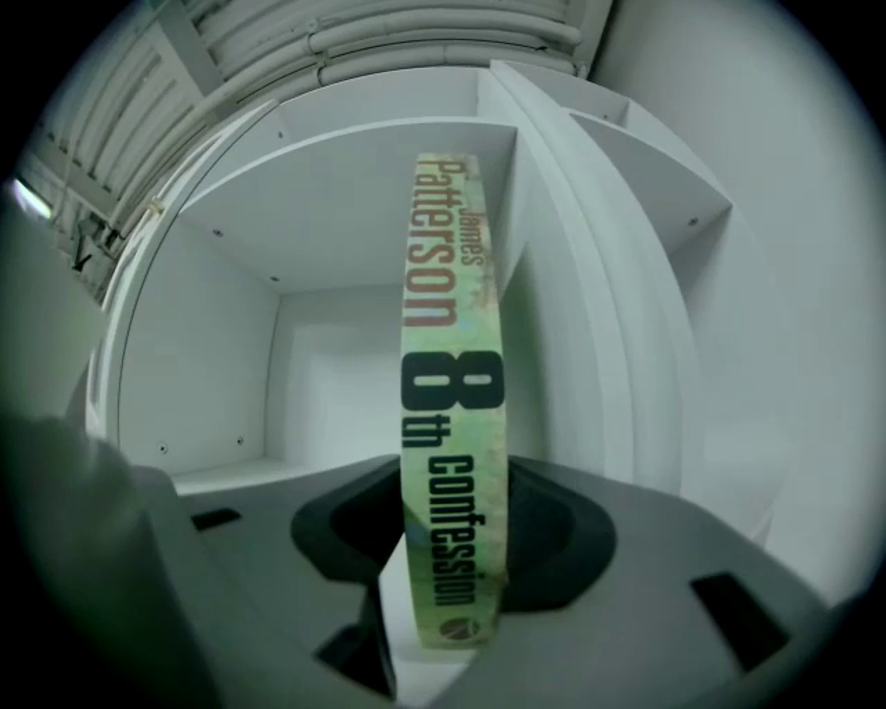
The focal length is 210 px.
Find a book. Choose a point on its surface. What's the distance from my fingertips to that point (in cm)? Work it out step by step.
Where the fingertips would meet: at (432, 450), depth ≈ 10.7 cm
Book: at (450, 346), depth ≈ 8.6 cm
Ahead = object depth - fingertip depth = 8.6 - 10.7 = -2.1 cm
Right of the fingertips ≈ 0.9 cm
Down from the fingertips ≈ -5.5 cm
Straight-line distance = √(ahead² + right² + down²) = √((-2.1)² + 0.9² + (-5.5)²) = 6.0 cm
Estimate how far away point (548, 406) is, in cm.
10.9
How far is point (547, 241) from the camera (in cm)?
10.4
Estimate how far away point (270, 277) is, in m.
0.29
